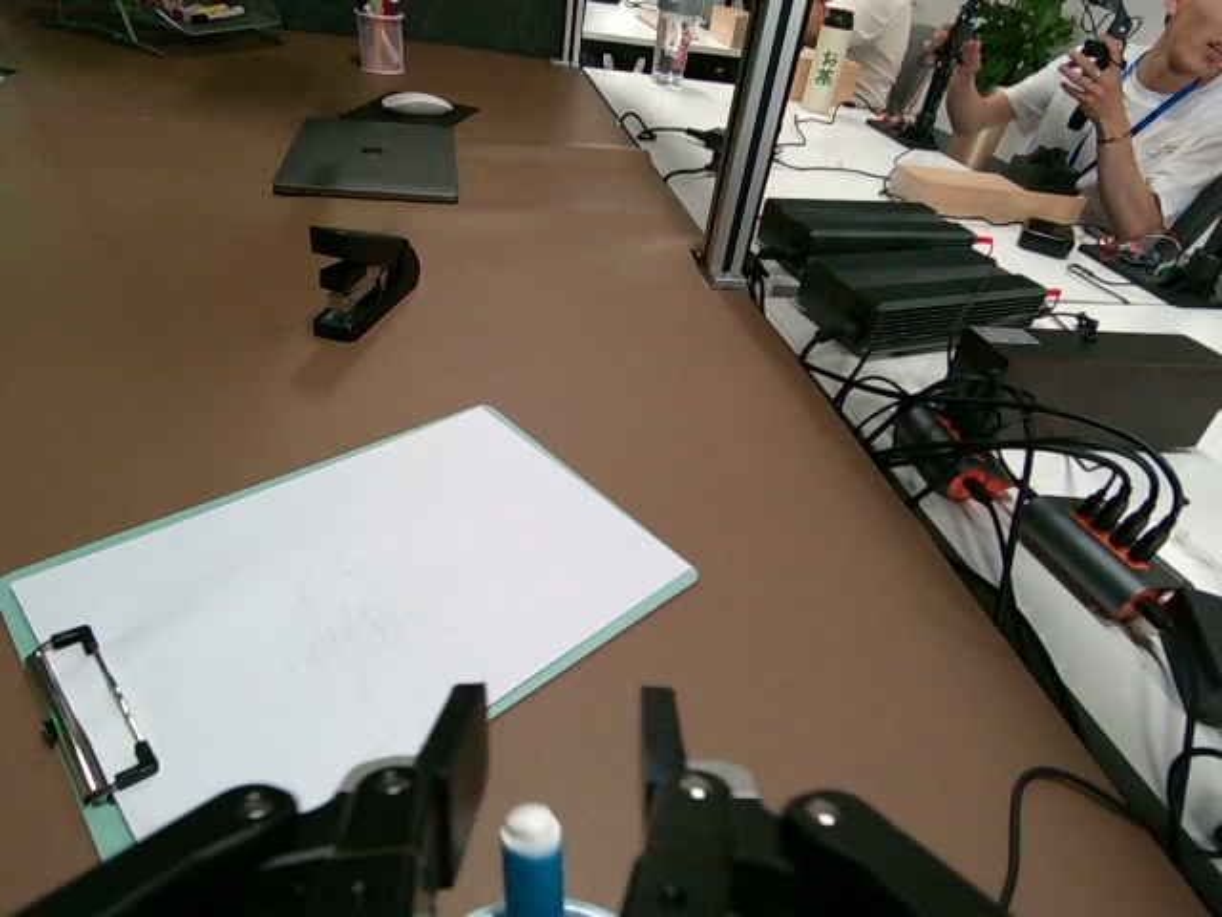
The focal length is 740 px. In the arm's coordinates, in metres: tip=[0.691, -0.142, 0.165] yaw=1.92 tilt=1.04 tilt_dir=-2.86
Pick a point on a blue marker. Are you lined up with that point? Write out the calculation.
Blue marker: at (533, 860)
Where the gripper would land if lowered straight down: (556, 810)
Offset right in the image ≈ -0.004 m
Offset up in the image ≈ -0.011 m
Image right, in the arm's axes = (cos(yaw), sin(yaw)) = (cos(1.92), sin(1.92)) = (-0.342, 0.940)
Image up, in the arm's axes = (-sin(yaw), cos(yaw)) = (-0.940, -0.342)
Move = offset right · image right + offset up · image up = -0.004 · (-0.342, 0.940) + (-0.011) · (-0.940, -0.342) = (0.012, 0.000) m
New position = tip + move = (0.691, -0.142) + (0.012, 0.000) = (0.703, -0.142) m
Distance to move = √(0.012² + 0.000²) = 0.012 m
Lined up (within 0.02 m)? 0.012 < 0.02, so yes
